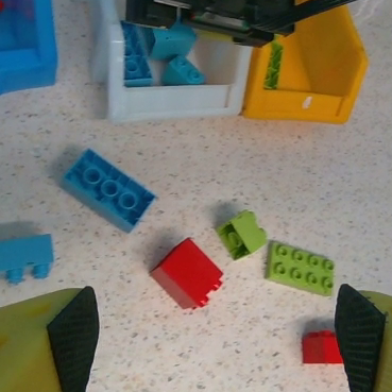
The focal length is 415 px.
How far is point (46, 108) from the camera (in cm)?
33.7
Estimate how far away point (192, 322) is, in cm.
31.4
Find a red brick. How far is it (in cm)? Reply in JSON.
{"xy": [188, 273], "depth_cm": 29.6}
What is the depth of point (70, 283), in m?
0.291
